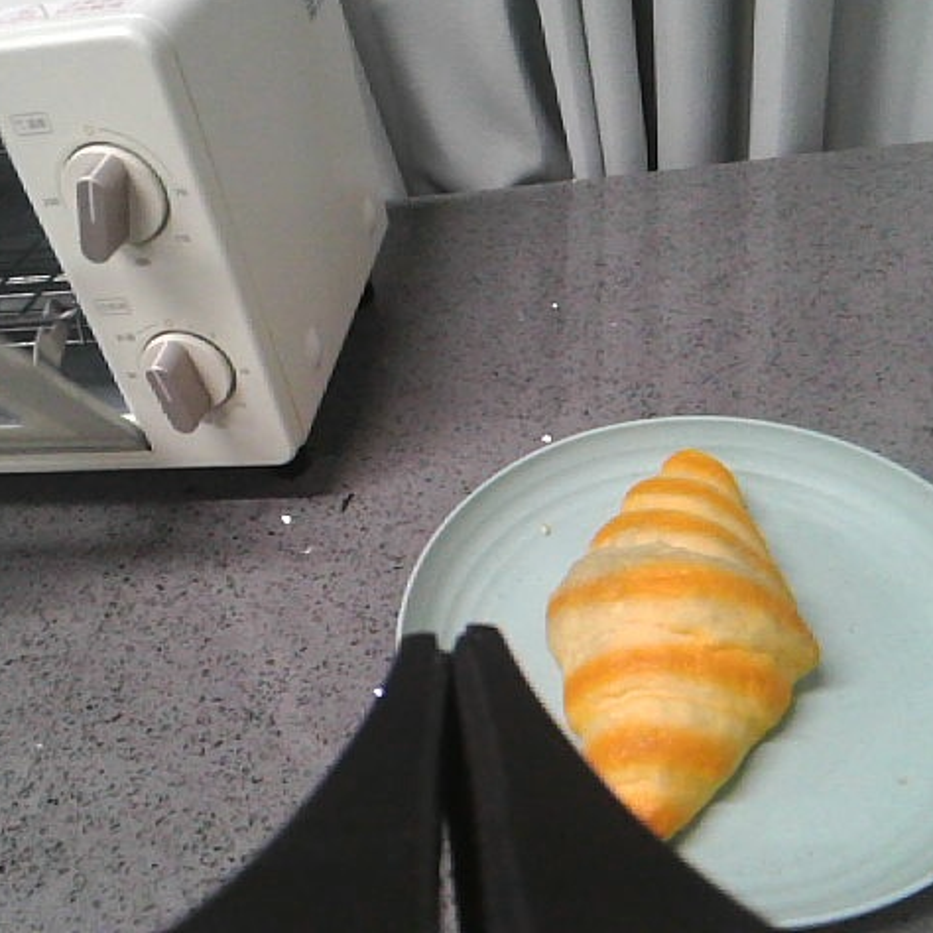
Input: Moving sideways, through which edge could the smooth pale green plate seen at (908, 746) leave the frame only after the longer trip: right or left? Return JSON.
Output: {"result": "left"}
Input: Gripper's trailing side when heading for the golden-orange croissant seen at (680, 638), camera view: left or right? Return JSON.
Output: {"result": "left"}
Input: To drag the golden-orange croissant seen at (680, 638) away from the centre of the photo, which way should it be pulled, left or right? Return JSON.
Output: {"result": "right"}
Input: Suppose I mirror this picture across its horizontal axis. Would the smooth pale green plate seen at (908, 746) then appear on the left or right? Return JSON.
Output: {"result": "right"}
